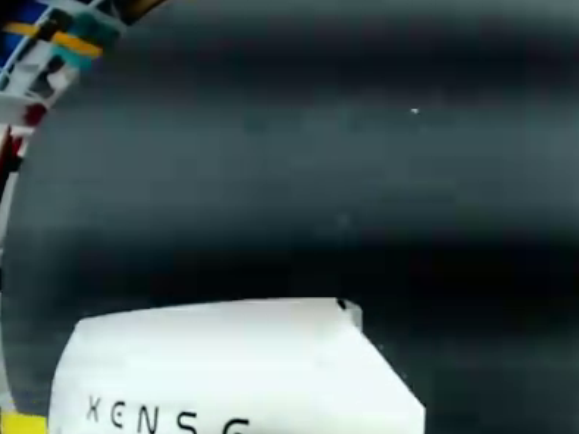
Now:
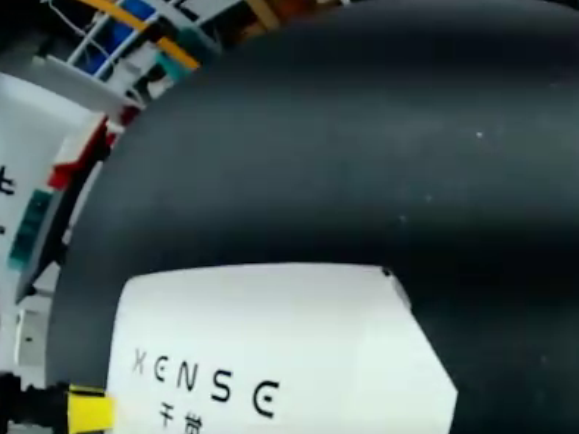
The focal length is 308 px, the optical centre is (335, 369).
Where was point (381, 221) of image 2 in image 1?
[327, 232]
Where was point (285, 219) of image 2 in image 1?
[221, 236]
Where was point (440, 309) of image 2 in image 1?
[400, 330]
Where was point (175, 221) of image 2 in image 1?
[103, 243]
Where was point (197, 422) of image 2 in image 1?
moved
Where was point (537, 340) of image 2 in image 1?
[499, 353]
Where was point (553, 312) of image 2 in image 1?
[516, 323]
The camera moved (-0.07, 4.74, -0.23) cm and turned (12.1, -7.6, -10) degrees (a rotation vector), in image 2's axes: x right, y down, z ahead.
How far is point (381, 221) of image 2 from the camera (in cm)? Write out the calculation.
In image 1: (327, 232)
Lens distortion: too large to triangulate
Depth: about 15.7 cm
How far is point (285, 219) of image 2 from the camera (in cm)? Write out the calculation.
In image 1: (221, 236)
Lens distortion: too large to triangulate
Depth: about 18.4 cm
